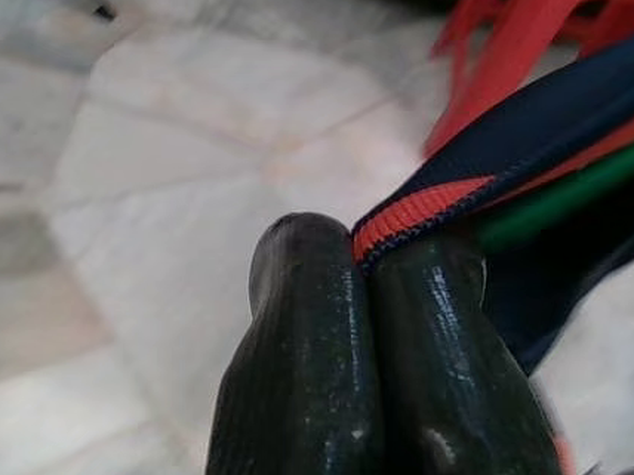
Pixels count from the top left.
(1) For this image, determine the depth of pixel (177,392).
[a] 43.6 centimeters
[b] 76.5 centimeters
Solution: b
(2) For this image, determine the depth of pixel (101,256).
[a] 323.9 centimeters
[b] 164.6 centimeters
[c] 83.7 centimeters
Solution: c
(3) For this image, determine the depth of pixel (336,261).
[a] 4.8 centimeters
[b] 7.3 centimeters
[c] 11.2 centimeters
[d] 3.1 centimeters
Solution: b
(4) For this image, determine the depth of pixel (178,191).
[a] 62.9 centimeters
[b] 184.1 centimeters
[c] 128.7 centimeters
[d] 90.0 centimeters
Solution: d
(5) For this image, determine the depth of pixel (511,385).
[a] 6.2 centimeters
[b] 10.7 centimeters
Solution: a
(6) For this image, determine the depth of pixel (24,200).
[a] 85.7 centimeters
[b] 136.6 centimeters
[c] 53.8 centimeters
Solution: a
